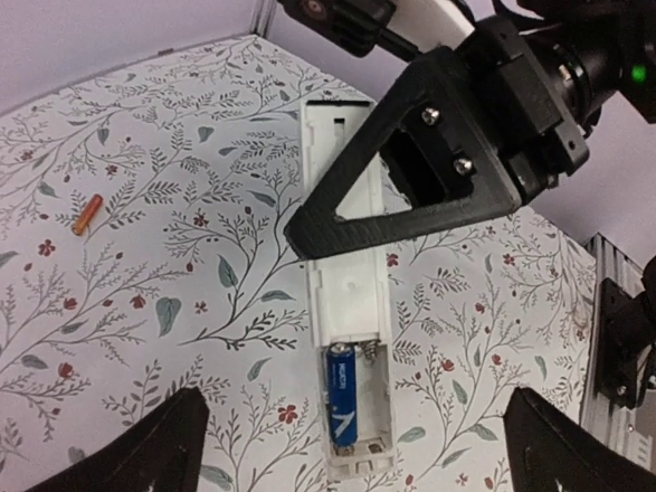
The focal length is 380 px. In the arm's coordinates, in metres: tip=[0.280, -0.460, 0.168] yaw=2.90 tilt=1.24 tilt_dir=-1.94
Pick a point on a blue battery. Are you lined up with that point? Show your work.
Blue battery: at (341, 353)
Where the gripper would land if it went straight down: (269, 475)
Error right in the picture ≈ 0.002 m
Error up in the picture ≈ 0.028 m
Picture right, in the arm's axes = (cos(yaw), sin(yaw)) = (cos(2.90), sin(2.90)) = (-0.971, 0.239)
Picture up, in the arm's axes = (-sin(yaw), cos(yaw)) = (-0.239, -0.971)
Move = error right × picture right + error up × picture up = 0.002 × (-0.971, 0.239) + 0.028 × (-0.239, -0.971) = (-0.009, -0.027) m
Goal = tip + move = (0.280, -0.460) + (-0.009, -0.027) = (0.271, -0.487) m
Distance to move = √((-0.009)² + (-0.027)²) = 0.028 m
Lined up (within 0.02 m)? 0.028 ≥ 0.02, so no
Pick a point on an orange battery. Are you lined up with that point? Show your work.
Orange battery: at (93, 207)
Where the gripper would land if it went straight down: (269, 475)
Error right in the picture ≈ -0.187 m
Error up in the picture ≈ 0.177 m
Picture right, in the arm's axes = (cos(yaw), sin(yaw)) = (cos(2.90), sin(2.90)) = (-0.971, 0.239)
Picture up, in the arm's axes = (-sin(yaw), cos(yaw)) = (-0.239, -0.971)
Move = error right × picture right + error up × picture up = -0.187 × (-0.971, 0.239) + 0.177 × (-0.239, -0.971) = (0.139, -0.217) m
Goal = tip + move = (0.280, -0.460) + (0.139, -0.217) = (0.419, -0.677) m
Distance to move = √(0.139² + (-0.217)²) = 0.258 m
Lined up (within 0.02 m)? 0.258 ≥ 0.02, so no
